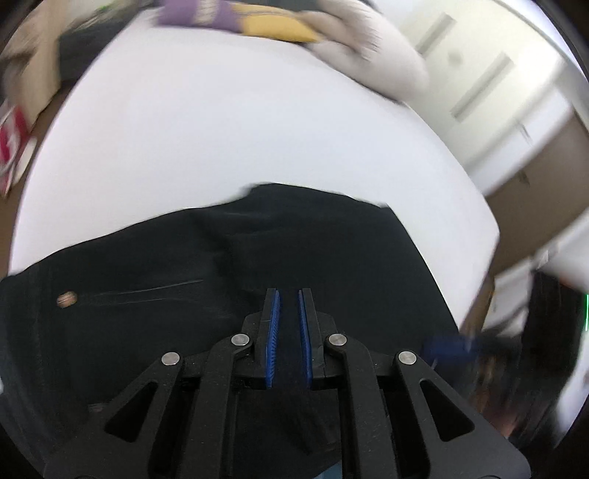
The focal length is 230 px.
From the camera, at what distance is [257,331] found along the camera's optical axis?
0.271 ft

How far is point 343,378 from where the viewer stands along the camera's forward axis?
6.1cm

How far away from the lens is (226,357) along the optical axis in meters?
0.065

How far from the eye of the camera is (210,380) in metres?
0.054

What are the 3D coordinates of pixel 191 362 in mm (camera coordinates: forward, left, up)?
(65, 34, -42)

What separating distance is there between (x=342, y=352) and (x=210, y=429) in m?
0.049

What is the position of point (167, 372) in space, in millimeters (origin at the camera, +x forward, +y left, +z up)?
(55, 38, -41)

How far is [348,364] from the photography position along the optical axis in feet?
0.205

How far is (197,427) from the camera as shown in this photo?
0.038 meters

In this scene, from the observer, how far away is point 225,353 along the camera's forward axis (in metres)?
0.066

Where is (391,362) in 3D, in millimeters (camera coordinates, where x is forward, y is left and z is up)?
(68, -36, -43)

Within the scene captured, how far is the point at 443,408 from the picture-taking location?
1.70 inches

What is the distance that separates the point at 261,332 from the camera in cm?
8.1
